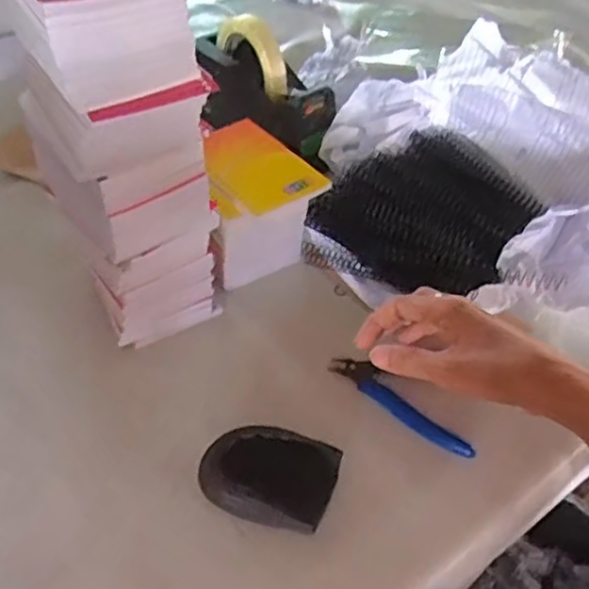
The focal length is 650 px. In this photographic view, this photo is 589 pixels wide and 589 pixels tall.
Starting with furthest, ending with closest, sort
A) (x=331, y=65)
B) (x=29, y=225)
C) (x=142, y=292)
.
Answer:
(x=331, y=65)
(x=29, y=225)
(x=142, y=292)

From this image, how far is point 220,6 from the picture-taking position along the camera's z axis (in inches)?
40.29

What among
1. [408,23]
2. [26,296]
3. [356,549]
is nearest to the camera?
[356,549]

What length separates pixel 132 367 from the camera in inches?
20.44

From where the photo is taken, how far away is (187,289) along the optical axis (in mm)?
526

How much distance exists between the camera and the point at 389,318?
462 mm

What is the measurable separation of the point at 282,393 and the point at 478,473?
0.507ft

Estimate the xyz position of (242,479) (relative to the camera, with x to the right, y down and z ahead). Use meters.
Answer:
(-0.034, 0.120, 0.421)

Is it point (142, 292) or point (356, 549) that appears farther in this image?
point (142, 292)

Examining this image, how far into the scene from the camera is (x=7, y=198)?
0.641 m

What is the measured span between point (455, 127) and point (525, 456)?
0.336m

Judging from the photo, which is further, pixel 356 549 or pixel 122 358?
pixel 122 358

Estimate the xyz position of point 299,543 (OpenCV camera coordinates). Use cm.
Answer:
(0.3, 16.0, 42.0)

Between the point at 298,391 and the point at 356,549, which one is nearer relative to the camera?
the point at 356,549

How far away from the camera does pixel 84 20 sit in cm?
33.7

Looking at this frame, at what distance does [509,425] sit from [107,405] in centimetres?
29.5

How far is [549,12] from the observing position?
3.126 feet

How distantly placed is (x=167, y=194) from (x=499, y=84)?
1.118 ft

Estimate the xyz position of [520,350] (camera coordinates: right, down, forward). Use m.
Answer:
(0.136, 0.033, 0.395)

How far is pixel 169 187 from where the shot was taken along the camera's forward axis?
44.6cm

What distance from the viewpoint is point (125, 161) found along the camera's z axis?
0.406 m

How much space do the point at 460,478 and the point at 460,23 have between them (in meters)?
0.694

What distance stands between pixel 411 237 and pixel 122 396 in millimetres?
263
